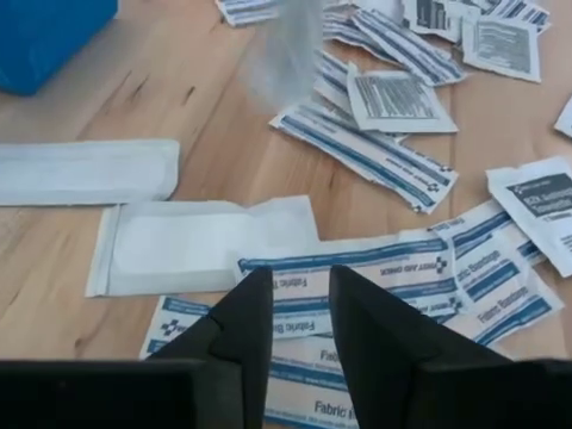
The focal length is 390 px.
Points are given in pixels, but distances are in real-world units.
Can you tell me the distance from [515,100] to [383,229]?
133 millimetres

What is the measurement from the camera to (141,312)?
135 millimetres

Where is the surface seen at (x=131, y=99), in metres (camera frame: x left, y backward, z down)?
(0.081, -0.198, -0.060)

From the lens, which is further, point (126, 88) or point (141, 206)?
point (126, 88)

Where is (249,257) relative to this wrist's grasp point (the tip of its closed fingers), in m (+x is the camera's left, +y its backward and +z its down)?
(0.019, -0.042, -0.003)

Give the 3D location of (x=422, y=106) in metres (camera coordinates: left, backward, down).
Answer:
(-0.074, -0.214, -0.059)

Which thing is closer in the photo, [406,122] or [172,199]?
[172,199]

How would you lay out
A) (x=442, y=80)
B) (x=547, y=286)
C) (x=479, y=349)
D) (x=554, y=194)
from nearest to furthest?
(x=479, y=349), (x=547, y=286), (x=554, y=194), (x=442, y=80)

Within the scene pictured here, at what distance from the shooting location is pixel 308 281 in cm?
14.9

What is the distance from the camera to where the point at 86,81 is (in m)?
0.202

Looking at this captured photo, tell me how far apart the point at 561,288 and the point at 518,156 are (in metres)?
0.074

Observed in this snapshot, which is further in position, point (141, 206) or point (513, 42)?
point (513, 42)

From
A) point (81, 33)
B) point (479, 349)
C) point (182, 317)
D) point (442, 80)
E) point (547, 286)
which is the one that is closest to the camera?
point (479, 349)

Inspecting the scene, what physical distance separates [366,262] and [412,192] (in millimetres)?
47

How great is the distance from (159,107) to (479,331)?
176 millimetres

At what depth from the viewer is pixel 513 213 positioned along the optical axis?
0.574ft

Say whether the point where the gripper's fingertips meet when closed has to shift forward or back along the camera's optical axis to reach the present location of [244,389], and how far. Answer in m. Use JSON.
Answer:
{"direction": "back", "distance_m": 0.051}

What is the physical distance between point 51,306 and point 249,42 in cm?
18.5

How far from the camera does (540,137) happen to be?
0.699 ft

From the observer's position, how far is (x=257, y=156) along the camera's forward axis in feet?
0.604

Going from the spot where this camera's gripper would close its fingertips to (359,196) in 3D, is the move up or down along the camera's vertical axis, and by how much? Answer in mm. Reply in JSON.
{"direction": "up", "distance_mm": 28}

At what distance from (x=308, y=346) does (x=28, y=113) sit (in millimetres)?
173

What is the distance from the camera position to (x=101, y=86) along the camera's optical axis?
0.660 ft

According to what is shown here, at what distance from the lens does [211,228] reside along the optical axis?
0.518ft

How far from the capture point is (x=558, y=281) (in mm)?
161

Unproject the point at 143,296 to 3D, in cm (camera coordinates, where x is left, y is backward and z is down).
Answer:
(5.2, -13.9, 3.0)

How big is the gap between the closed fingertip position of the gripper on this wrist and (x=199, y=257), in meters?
0.056
